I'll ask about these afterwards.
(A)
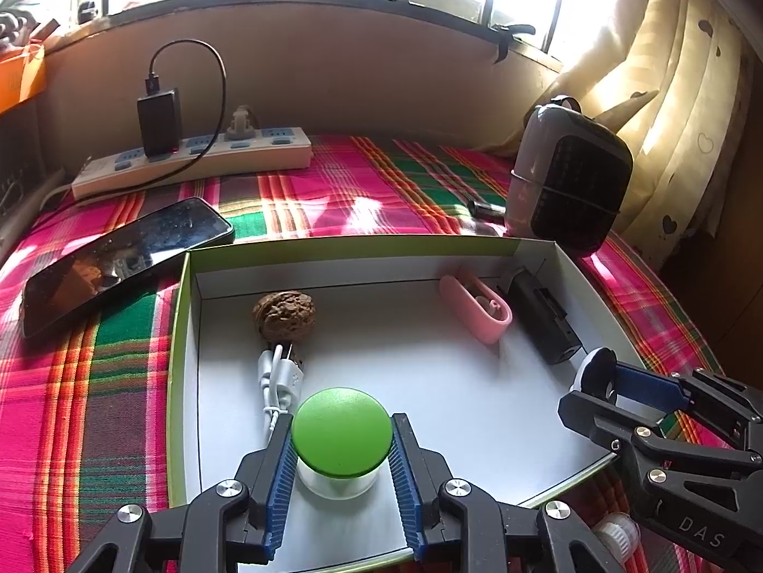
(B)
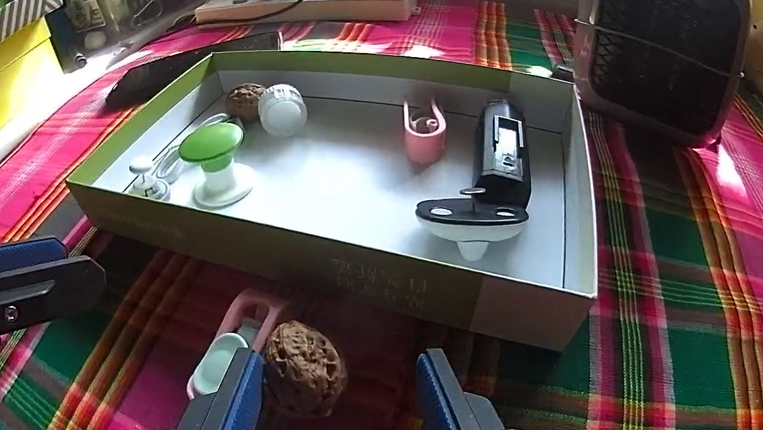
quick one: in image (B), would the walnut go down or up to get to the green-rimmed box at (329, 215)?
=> up
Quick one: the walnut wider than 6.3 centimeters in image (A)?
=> nope
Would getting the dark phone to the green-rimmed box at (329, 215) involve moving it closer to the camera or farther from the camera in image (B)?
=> closer
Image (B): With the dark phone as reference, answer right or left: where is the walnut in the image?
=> right
